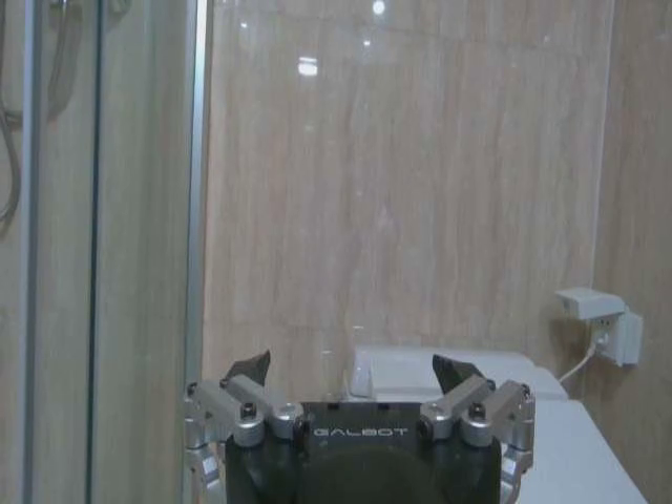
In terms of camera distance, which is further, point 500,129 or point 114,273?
point 500,129

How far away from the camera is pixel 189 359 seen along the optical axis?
2.768ft

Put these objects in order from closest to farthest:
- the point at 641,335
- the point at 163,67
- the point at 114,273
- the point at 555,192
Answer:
the point at 114,273
the point at 163,67
the point at 641,335
the point at 555,192

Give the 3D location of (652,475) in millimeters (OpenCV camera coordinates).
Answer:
(747, 389, 802)

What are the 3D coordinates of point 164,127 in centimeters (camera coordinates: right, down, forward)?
(-37.1, -20.6, 73.5)

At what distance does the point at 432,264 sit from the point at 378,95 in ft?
1.20

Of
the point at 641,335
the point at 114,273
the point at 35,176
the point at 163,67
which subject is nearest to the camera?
the point at 35,176

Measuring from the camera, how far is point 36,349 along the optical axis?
42.0 centimetres

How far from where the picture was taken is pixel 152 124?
26.78 inches

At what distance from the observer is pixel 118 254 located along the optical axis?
584 millimetres

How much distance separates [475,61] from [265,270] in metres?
0.71

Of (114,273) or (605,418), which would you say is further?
(605,418)

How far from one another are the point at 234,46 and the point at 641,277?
1122 millimetres

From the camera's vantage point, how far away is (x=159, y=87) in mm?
694

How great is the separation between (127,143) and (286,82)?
42.1 centimetres

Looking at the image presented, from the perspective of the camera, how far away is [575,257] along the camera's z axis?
938 mm

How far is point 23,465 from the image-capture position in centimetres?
42.2

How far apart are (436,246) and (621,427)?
59.8 centimetres

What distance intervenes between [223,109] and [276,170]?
175 millimetres

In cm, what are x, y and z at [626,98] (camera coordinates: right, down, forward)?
(80.0, -32.5, 93.5)

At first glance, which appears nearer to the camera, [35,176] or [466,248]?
[35,176]

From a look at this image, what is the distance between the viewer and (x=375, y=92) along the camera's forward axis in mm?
905

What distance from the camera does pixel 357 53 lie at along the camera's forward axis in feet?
2.96
